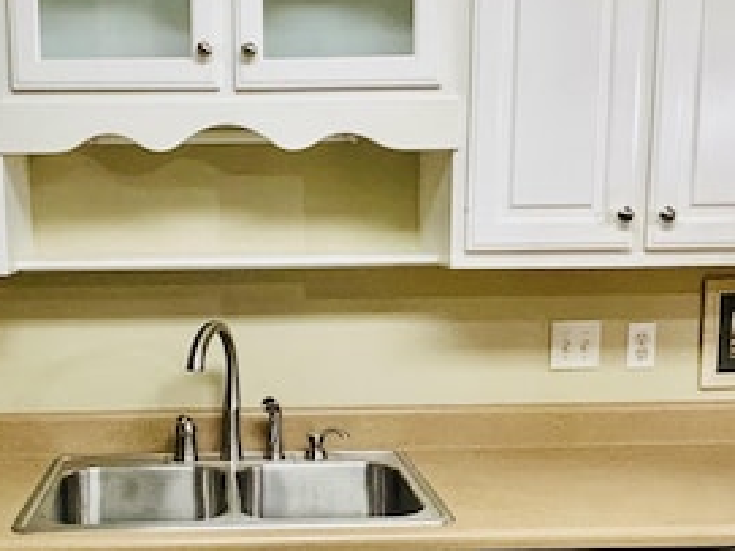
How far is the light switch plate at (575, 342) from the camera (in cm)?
229.7
